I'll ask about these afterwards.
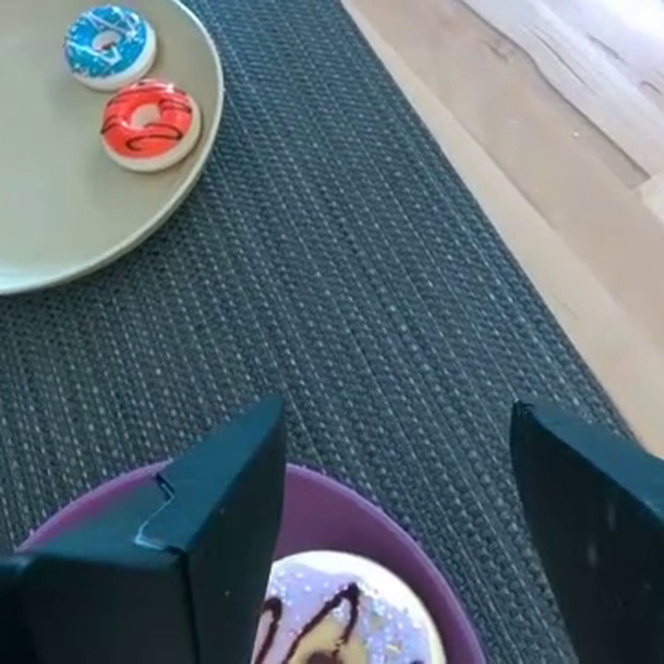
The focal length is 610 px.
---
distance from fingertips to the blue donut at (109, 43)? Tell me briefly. Distance from the fingertips to the blue donut at (109, 43): 30.4cm.
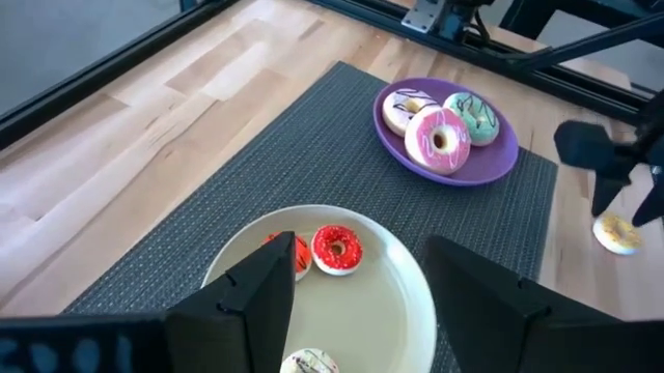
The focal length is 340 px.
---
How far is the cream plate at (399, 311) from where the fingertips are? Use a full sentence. The gap from the gripper tips to the cream plate at (399, 311) is around 23.7cm.
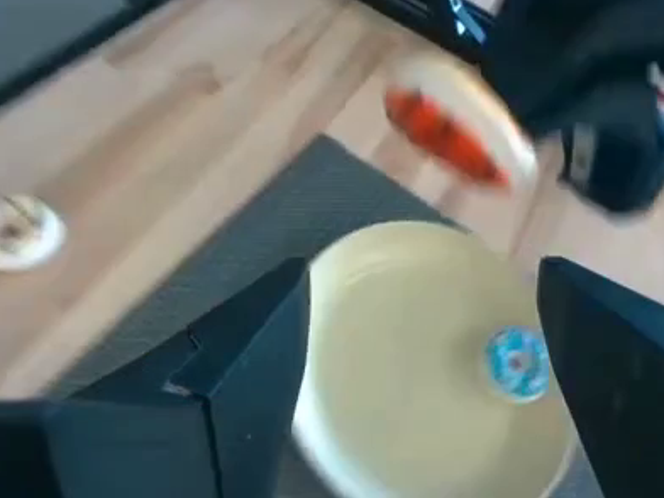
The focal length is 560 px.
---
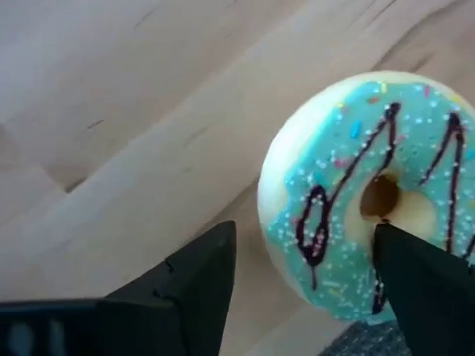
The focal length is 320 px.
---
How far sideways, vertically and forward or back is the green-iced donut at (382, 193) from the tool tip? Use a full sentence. Seen from the gripper's frame, the fingertips reach the green-iced donut at (382, 193) by moving 2.6cm to the right, 1.2cm up and 1.0cm forward.
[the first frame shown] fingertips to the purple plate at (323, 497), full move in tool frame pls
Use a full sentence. The displacement from the fingertips to the purple plate at (323, 497) in the end-effector frame is 2.2cm to the left, 7.7cm down and 8.8cm forward.
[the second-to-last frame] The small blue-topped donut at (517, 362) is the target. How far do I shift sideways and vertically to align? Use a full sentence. The end effector points straight at the small blue-topped donut at (517, 362) after shifting 7.9cm to the right and 17.6cm down.
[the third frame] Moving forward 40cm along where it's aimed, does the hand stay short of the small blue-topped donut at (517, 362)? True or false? False
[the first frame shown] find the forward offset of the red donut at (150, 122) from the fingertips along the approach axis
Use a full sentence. For the fingertips to be even with the red donut at (150, 122), the arm must advance 21.7cm.
